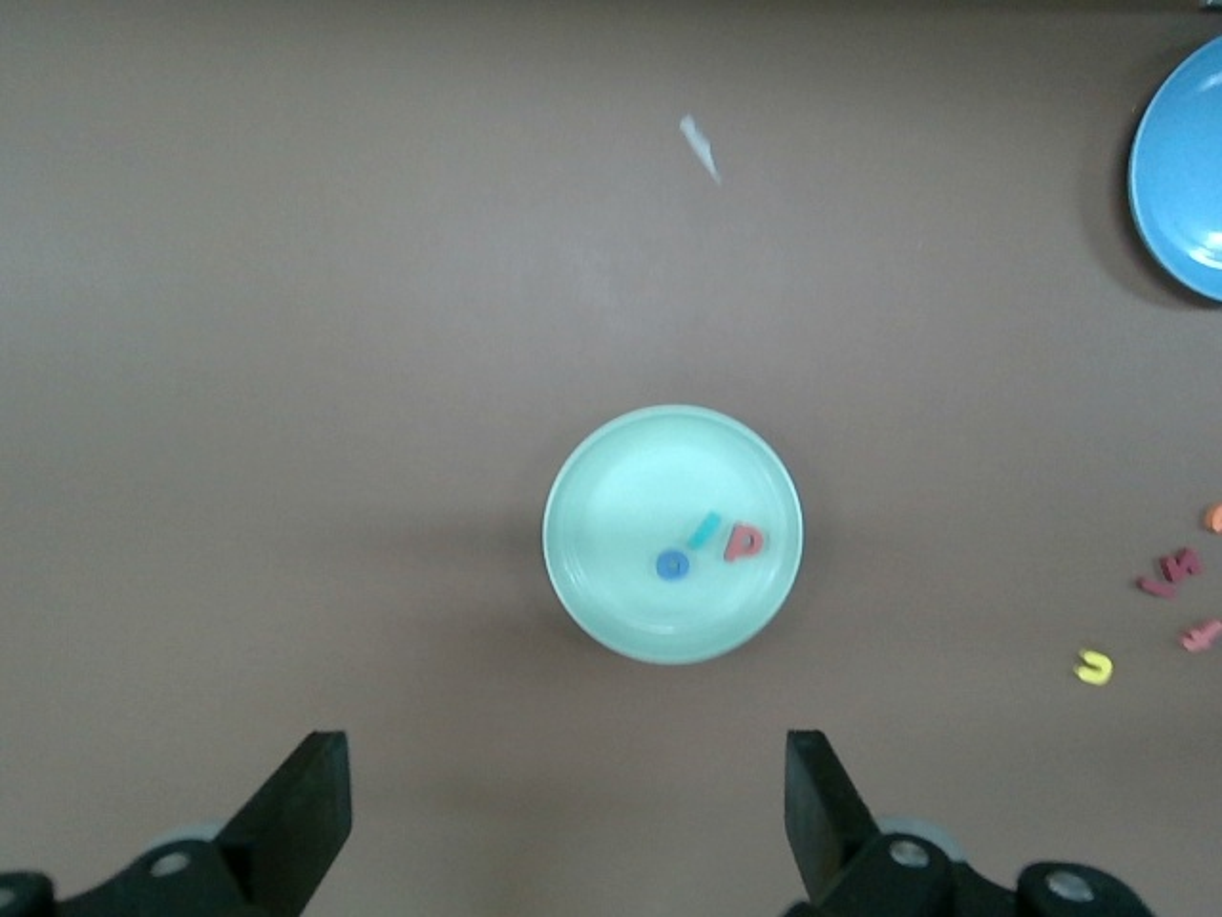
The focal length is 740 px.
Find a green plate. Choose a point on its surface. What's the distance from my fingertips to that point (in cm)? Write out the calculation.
Where the fingertips would meet: pixel (570, 746), depth ≈ 16.4 cm
Green plate: pixel (673, 520), depth ≈ 58.0 cm
Ahead = object depth - fingertip depth = 58.0 - 16.4 = 41.6 cm
Right of the fingertips ≈ 5.4 cm
Down from the fingertips ≈ -2.0 cm
Total distance = √(ahead² + right² + down²) = √(41.6² + 5.4² + (-2.0)²) = 42.0 cm
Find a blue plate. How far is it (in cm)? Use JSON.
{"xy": [1177, 148], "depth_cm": 55.0}
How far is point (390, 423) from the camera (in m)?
0.578
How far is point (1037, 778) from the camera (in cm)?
61.1
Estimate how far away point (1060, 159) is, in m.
0.556
